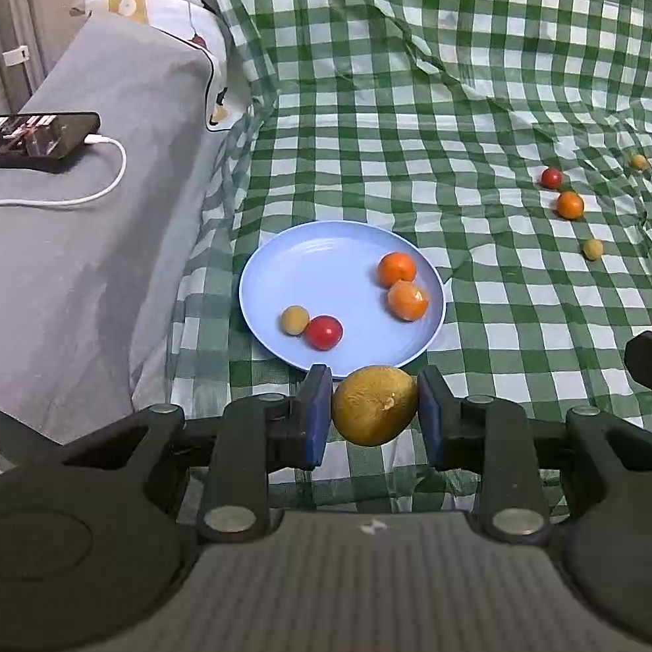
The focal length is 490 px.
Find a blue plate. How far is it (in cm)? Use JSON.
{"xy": [285, 272], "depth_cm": 49.0}
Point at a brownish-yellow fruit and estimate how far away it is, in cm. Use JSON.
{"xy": [374, 406], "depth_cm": 12.6}
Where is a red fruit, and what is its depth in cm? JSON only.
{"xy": [324, 332], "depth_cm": 42.8}
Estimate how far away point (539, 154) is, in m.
0.711
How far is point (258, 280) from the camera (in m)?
0.469
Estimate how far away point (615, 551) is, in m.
0.049
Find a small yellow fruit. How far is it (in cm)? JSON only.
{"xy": [294, 320], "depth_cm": 43.6}
